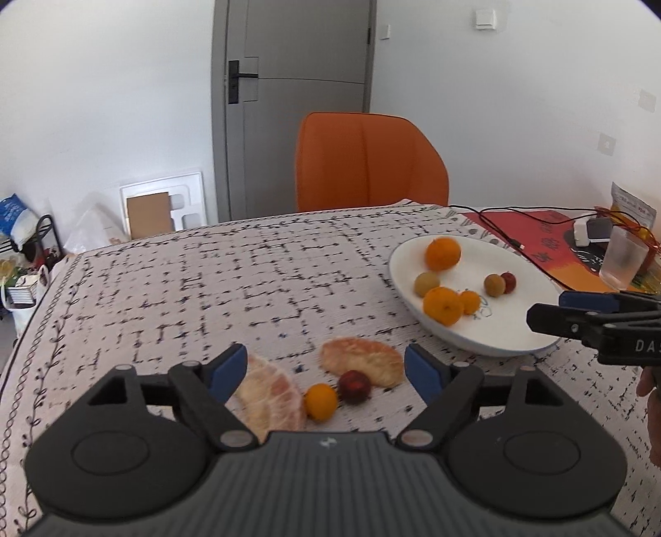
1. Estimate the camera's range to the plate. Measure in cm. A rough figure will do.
27 cm
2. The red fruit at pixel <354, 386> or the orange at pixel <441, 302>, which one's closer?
The red fruit
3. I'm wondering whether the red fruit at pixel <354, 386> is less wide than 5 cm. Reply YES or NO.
YES
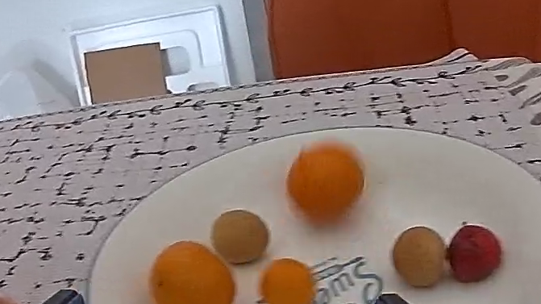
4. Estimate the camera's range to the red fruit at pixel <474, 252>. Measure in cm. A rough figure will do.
24 cm
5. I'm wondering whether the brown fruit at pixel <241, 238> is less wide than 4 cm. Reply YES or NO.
YES
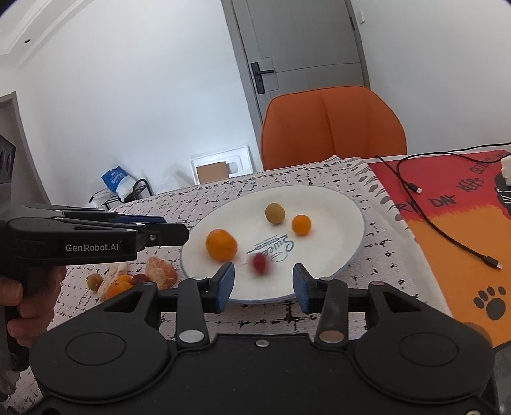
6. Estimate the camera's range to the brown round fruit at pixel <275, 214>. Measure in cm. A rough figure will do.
31 cm
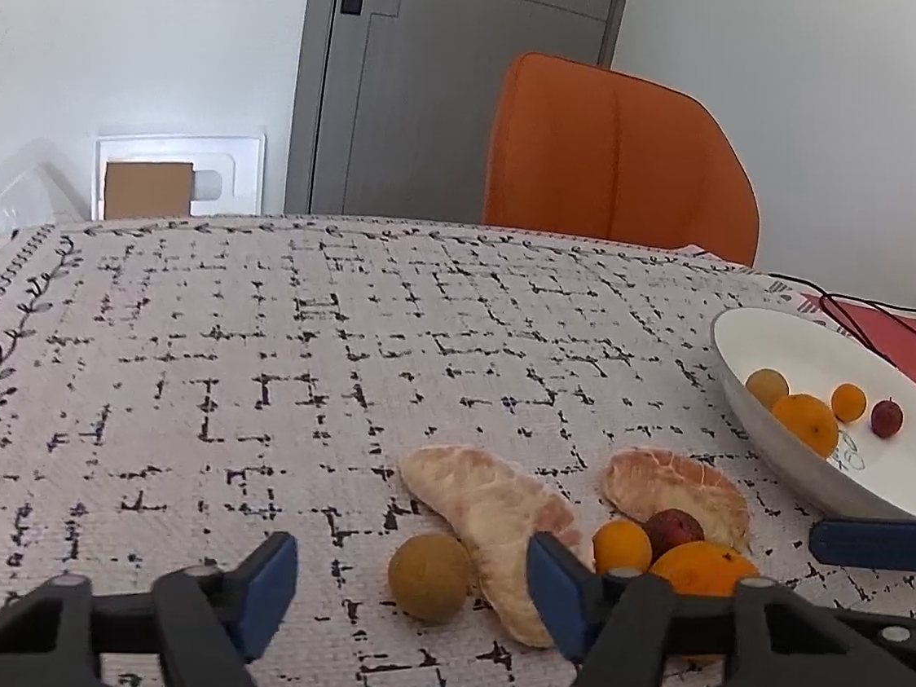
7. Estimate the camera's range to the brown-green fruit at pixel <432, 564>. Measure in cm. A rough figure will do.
17 cm
